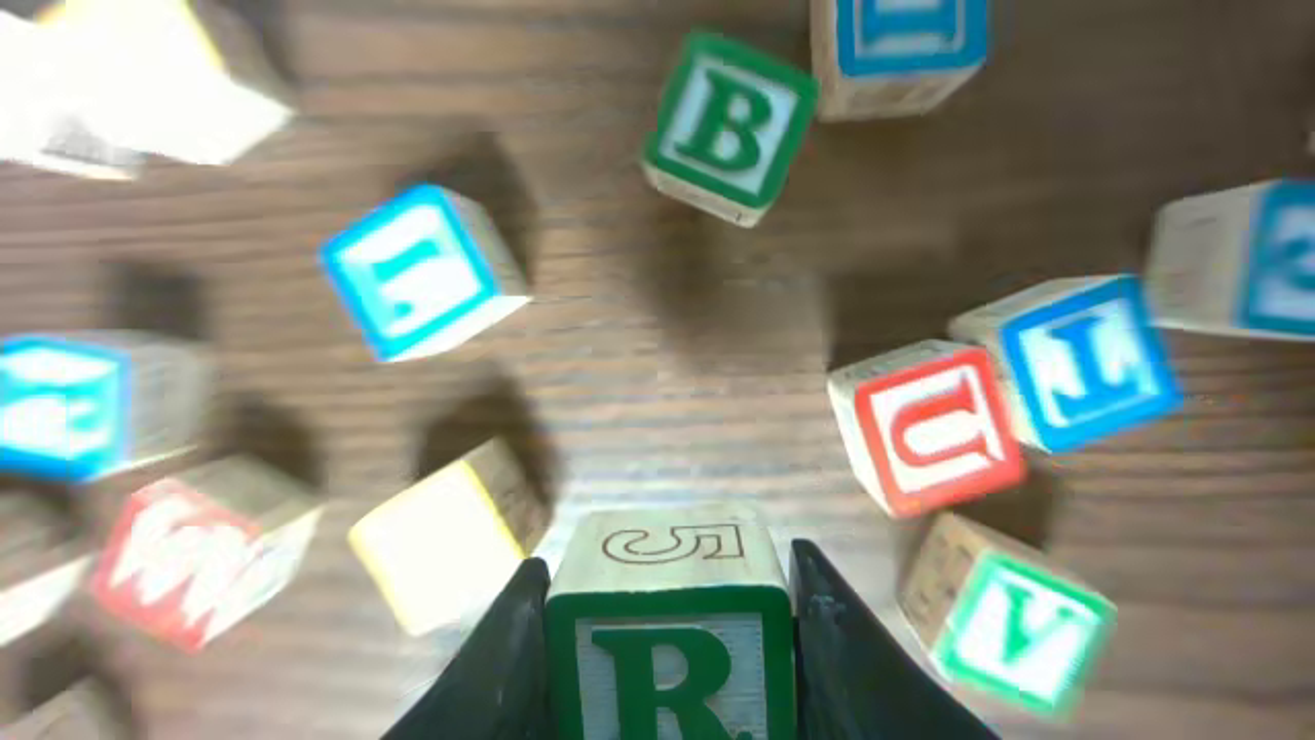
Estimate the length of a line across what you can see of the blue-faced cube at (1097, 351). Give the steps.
Actual size ~ 3.2 cm
Edges: (1008, 385), (1156, 329)
Apparent size = sqrt((1156 - 1008)**2 + (385 - 329)**2) = 158 px
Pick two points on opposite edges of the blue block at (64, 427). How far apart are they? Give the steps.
Actual size ~ 3.3 cm
Edges: (64, 342), (64, 479)
Apparent size = 479 - 342 = 137 px
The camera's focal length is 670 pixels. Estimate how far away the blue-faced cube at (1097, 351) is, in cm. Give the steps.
Depth = focal length * actual size / apparent size = 670 * 3.2 / 158 = 13.6 cm
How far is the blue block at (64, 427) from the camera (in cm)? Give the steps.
Depth = focal length * actual size / apparent size = 670 * 3.3 / 137 = 16.1 cm
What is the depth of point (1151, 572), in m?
0.172
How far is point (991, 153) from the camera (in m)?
0.167
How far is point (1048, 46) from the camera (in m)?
0.164
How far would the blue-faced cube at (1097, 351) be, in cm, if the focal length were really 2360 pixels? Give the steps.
Depth = focal length * actual size / apparent size = 2360 * 3.2 / 158 = 47.8 cm
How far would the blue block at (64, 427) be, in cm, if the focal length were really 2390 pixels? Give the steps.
Depth = focal length * actual size / apparent size = 2390 * 3.3 / 137 = 57.6 cm
